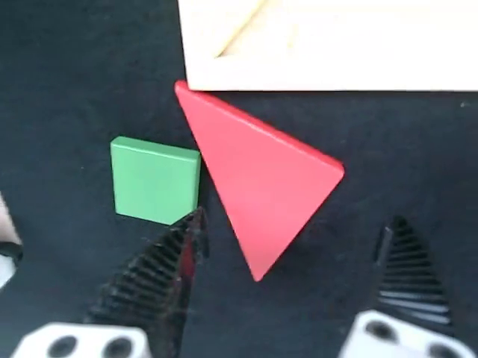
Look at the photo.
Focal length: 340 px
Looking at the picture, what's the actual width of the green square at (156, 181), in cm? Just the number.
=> 3.7
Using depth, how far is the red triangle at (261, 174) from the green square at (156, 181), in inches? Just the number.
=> 1.7
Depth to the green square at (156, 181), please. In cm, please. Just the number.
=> 14.1
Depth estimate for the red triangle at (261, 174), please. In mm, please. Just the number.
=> 136
